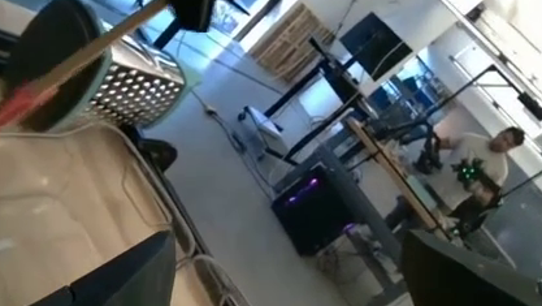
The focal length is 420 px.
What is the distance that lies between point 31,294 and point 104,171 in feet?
0.722

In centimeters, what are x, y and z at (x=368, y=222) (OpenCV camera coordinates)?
(65.0, 46.3, 282.6)

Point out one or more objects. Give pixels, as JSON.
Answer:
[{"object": "person", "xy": [489, 154]}]

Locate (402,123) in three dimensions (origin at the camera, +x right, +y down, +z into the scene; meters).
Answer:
(1.054, -0.237, 3.447)

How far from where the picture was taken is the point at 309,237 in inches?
115.34

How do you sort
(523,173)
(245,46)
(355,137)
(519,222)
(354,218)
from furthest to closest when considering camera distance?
(245,46)
(519,222)
(523,173)
(355,137)
(354,218)

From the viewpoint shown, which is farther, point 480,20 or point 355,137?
point 480,20

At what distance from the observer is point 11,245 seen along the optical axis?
1.242 feet

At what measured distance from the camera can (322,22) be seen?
16.788ft

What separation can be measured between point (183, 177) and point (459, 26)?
388.6cm

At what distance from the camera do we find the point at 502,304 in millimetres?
70

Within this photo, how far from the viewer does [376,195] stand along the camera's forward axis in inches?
125.26

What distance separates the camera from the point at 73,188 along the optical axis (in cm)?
49.3

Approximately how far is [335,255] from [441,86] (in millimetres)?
2415

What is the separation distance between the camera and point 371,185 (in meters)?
3.207

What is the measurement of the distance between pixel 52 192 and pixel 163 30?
10.829ft

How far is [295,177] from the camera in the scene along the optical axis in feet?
10.561
